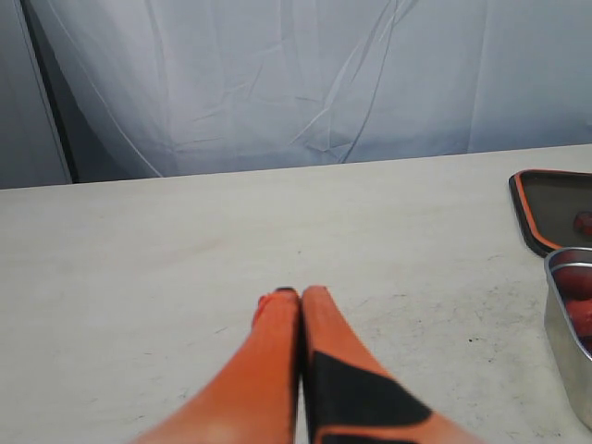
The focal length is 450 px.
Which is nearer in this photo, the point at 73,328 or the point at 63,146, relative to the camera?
the point at 73,328

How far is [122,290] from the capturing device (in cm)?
44.4

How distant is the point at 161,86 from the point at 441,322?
0.509 meters

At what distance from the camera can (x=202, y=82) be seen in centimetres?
67.9

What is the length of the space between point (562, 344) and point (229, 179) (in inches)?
17.99

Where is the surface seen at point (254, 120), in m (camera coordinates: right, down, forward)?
(-0.063, -0.127, 0.717)

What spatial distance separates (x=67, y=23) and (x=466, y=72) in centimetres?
59.7

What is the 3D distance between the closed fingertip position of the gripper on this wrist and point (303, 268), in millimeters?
346

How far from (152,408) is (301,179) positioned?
1.279 ft

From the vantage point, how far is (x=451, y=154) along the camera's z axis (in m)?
0.789

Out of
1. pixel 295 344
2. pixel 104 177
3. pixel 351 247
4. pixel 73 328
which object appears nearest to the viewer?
pixel 295 344

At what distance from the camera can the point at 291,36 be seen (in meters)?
0.672

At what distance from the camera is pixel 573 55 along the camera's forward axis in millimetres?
728

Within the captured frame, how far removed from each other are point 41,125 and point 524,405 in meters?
0.903

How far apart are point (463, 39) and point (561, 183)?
10.28 inches

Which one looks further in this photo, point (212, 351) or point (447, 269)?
point (447, 269)

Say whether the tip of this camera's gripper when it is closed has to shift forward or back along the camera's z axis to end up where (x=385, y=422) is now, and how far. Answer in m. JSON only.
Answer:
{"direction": "back", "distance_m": 0.057}

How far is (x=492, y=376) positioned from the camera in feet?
1.123

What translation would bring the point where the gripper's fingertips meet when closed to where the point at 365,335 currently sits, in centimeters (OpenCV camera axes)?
(5.8, 8.0, 26.1)

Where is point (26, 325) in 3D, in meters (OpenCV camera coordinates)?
(-0.237, 0.110, 0.408)

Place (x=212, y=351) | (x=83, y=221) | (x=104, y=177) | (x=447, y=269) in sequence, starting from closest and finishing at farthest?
(x=212, y=351), (x=447, y=269), (x=83, y=221), (x=104, y=177)

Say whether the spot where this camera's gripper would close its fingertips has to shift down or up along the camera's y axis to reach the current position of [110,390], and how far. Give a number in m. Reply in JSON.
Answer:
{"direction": "down", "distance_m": 0.108}

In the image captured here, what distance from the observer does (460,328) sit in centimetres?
38.5

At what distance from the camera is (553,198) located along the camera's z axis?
0.572 meters

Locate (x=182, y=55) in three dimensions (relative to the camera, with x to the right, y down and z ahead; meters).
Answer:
(-0.161, -0.210, 0.658)

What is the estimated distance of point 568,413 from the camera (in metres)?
0.313

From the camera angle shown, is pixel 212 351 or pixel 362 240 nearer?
pixel 212 351
